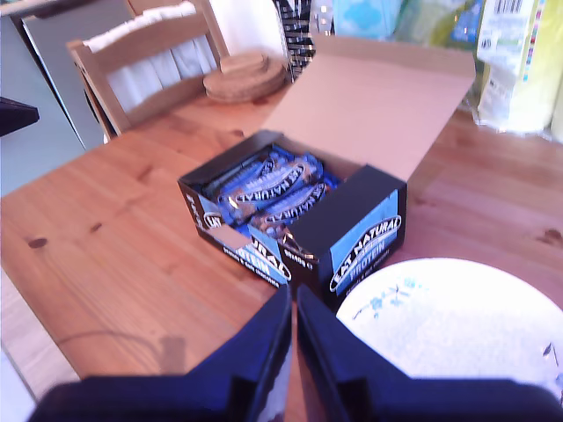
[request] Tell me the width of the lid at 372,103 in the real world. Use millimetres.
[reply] That'd be about 153 mm.
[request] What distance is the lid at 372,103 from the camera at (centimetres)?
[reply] About 47.6 cm.
